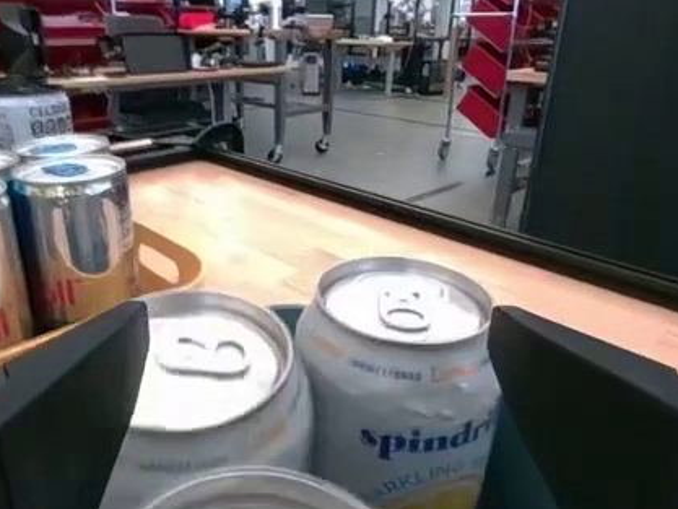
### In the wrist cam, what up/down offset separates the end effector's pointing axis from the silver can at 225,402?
4.4 cm down

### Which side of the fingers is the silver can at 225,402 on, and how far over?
2.3 cm left

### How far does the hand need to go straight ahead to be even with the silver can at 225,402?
around 2.9 cm

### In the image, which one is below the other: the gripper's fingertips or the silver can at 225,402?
the silver can at 225,402

